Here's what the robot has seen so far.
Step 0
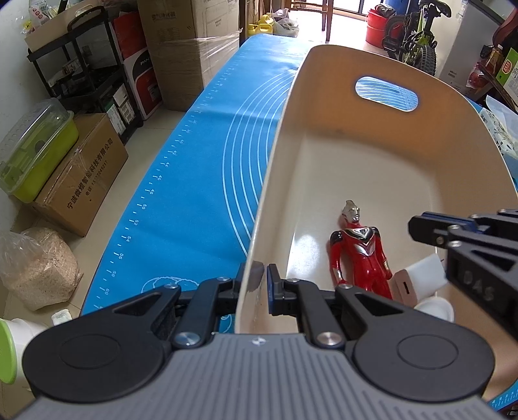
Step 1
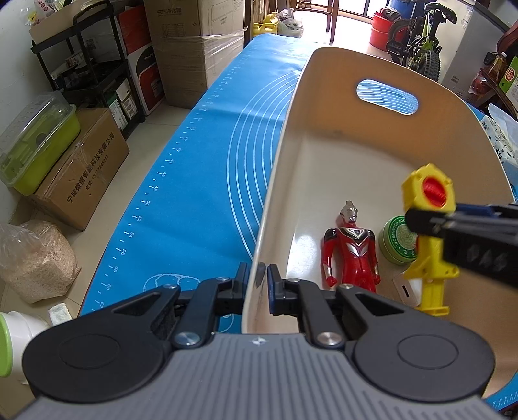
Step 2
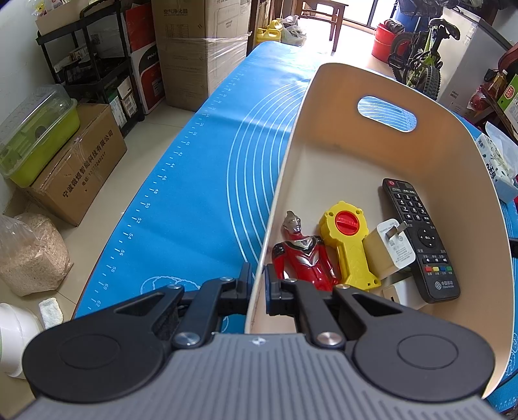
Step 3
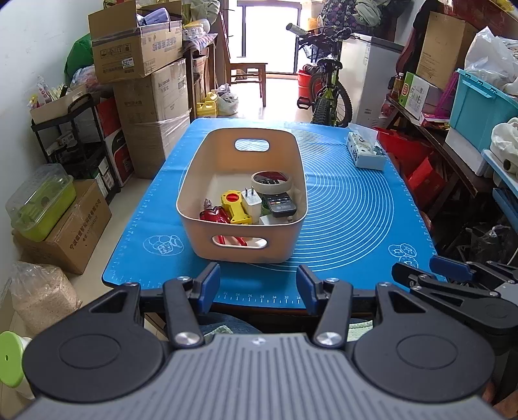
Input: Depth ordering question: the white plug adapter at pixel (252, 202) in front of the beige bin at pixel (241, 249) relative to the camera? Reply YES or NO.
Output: NO
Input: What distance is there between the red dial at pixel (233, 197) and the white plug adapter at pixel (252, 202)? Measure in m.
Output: About 0.062 m
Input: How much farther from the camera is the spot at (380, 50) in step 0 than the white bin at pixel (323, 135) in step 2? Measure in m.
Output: 1.221 m
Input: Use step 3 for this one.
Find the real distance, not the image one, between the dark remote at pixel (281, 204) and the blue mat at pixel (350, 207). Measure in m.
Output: About 0.182 m
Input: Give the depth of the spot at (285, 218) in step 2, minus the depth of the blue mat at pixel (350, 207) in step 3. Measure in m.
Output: -0.298 m
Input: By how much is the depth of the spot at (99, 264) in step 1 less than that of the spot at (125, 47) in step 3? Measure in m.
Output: 0.502 m
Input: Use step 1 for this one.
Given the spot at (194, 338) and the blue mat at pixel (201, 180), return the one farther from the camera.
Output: The blue mat at pixel (201, 180)
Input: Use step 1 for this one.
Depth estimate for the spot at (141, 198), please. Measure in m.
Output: About 0.236 m
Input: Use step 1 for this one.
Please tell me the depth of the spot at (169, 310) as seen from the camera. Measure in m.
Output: About 0.072 m
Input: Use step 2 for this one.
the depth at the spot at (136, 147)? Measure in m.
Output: About 0.866 m
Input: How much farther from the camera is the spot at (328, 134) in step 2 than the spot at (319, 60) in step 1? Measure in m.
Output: 0.083 m
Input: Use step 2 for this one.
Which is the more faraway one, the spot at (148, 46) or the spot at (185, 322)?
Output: The spot at (148, 46)
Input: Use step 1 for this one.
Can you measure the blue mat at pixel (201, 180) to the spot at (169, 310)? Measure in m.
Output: About 0.192 m
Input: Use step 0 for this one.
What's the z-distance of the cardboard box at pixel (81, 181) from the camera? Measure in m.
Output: About 0.623 m
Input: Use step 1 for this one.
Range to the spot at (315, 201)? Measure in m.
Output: About 0.241 m
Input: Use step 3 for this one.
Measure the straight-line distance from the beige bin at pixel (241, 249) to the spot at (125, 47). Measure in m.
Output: About 0.954 m
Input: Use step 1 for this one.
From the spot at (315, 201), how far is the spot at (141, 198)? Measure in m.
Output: About 0.183 m
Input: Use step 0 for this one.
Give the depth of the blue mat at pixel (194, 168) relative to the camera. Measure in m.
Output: About 0.258 m
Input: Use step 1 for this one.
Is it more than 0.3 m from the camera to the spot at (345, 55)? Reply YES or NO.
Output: NO
